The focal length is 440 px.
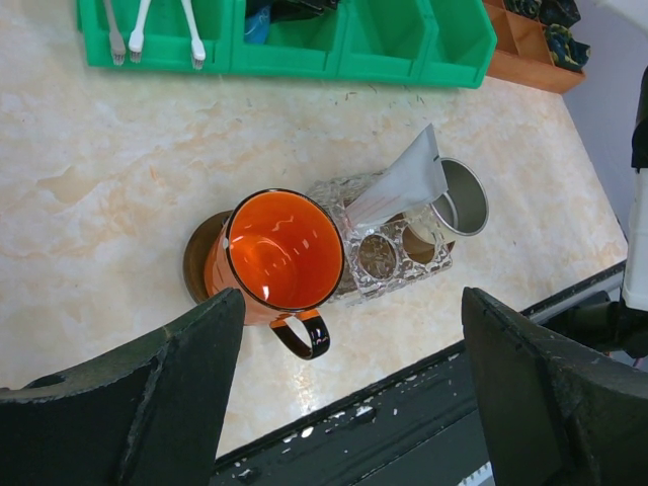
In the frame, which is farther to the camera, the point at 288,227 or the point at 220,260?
the point at 288,227

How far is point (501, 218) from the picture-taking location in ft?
1.922

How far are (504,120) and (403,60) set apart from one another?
9.19 inches

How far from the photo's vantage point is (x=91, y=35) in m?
0.358

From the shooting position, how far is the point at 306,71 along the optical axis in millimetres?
465

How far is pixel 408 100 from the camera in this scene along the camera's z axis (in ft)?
1.876

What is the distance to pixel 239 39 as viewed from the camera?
0.413 meters

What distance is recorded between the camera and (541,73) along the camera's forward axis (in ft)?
2.249

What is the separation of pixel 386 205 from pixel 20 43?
337 mm

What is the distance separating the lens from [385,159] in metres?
0.523

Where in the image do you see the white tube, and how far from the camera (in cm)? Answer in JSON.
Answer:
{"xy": [402, 182], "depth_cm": 29.3}

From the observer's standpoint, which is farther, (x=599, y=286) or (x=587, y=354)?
(x=599, y=286)

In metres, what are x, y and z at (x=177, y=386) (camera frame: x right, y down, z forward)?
(-0.031, 0.030, 0.095)

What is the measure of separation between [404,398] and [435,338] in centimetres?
7.8

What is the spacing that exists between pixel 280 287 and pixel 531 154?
490 mm

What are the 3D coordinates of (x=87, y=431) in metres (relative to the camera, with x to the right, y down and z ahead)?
(-0.034, 0.027, 0.064)

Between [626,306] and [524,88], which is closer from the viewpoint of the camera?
[626,306]

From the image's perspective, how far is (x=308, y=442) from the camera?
38.2 centimetres
